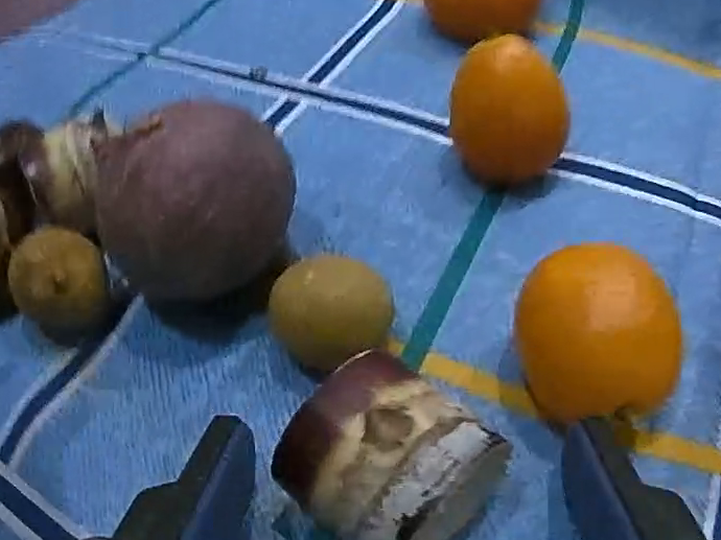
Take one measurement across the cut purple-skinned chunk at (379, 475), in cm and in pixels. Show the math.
Physical span ≈ 2.9 cm
Edge pixels: (333, 533), (445, 393)
Span in pixels = √((445 - 333)² + (533 - 393)²) = 179 px
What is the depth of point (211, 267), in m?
0.13
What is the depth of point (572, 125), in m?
0.20
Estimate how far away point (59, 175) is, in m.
0.16
